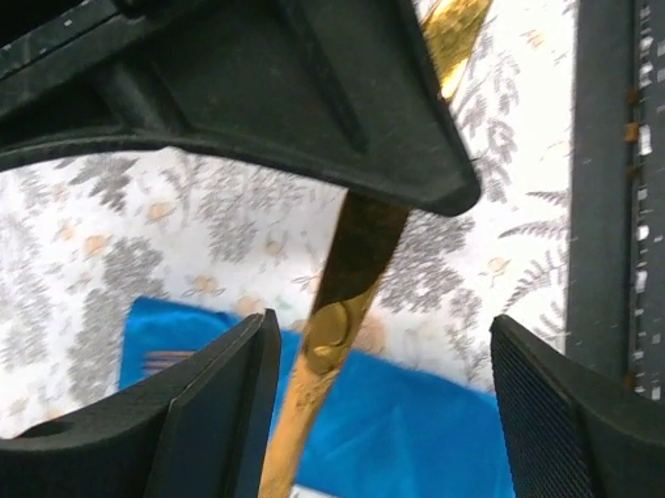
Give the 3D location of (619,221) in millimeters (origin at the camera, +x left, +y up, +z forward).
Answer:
(-155, 15, 288)

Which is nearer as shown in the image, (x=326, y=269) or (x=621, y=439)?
(x=621, y=439)

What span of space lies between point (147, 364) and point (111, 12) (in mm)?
293

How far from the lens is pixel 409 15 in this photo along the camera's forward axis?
0.121 metres

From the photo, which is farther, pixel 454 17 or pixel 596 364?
pixel 596 364

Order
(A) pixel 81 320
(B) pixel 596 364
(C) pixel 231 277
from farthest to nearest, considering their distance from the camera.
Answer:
(A) pixel 81 320
(C) pixel 231 277
(B) pixel 596 364

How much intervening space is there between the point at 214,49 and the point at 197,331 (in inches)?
10.31

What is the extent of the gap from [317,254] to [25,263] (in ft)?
0.782

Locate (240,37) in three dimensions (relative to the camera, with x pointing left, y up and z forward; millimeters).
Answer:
(20, 46, 125)

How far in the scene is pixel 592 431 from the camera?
0.072 m

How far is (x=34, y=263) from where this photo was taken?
1.447ft

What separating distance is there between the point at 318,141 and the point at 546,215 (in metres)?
0.202

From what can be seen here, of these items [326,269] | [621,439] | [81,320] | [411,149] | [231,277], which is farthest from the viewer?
[81,320]

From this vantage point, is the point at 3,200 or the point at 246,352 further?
the point at 3,200

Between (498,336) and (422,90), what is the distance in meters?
0.063

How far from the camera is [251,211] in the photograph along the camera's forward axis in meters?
0.370

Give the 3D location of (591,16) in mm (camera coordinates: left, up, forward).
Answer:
(-142, 128, 294)

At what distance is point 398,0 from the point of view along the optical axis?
119mm

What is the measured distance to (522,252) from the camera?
0.997 ft

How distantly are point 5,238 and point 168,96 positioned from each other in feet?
1.272

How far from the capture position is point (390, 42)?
130 millimetres

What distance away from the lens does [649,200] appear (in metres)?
0.278

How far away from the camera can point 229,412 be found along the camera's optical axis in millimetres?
107
